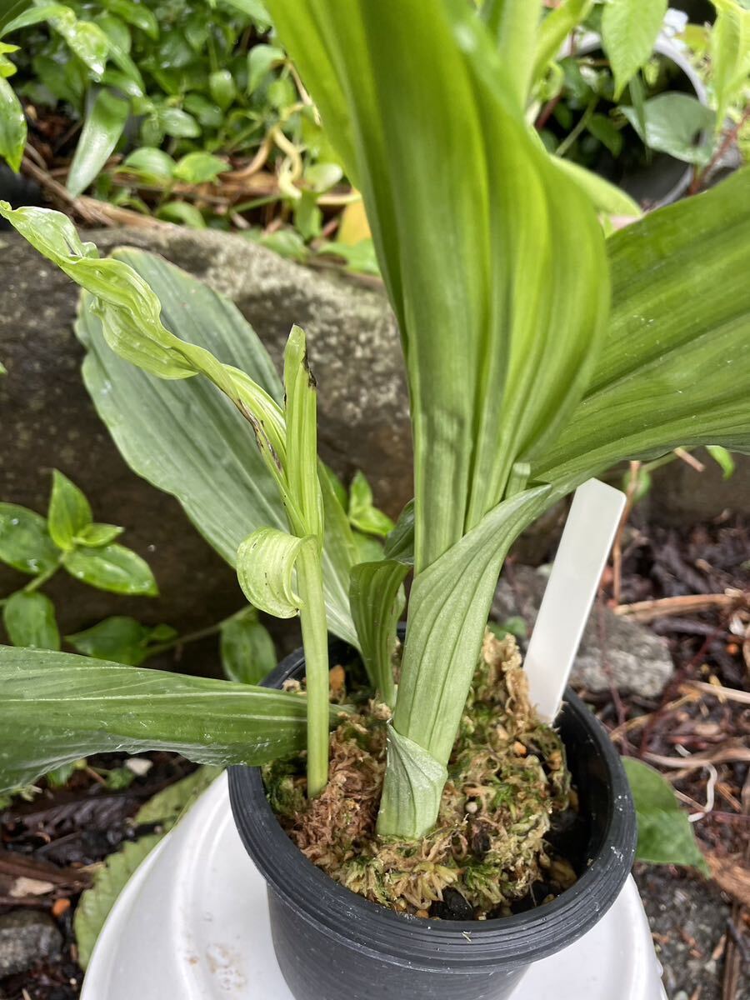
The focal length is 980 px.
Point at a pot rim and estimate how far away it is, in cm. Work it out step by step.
Location: (427, 931)
Opposite edges: (259, 868), (622, 883)
Size in pixels = √((622 − 259)² + (883 − 868)²) = 363 px
Physical size ≈ 11.4 cm
Depth = focal length × physical size ÷ size in pixels = 980 × 11.4 ÷ 363 = 30.8 cm
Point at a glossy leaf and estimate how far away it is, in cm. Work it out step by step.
Location: (221, 427)
Opposite edges: (119, 253), (347, 640)
Size in pixels = √((347 − 119)² + (640 − 253)²) = 449 px
Physical size ≈ 18.5 cm
Depth = focal length × physical size ÷ size in pixels = 980 × 18.5 ÷ 449 = 40.4 cm
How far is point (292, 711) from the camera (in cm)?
33.6
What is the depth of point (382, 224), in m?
0.229
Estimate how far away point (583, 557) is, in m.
0.353
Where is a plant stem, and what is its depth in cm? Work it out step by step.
Location: (315, 668)
Opposite edges: (311, 548), (319, 792)
Size in pixels = √((319 − 311)² + (792 − 548)²) = 244 px
Physical size ≈ 7.9 cm
Depth = focal length × physical size ÷ size in pixels = 980 × 7.9 ÷ 244 = 31.7 cm
